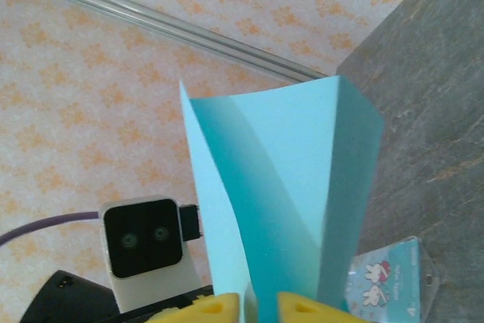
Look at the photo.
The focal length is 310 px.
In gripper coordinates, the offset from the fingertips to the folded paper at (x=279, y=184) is 7 millimetres to the right, 24 millimetres up and 34 millimetres forward.
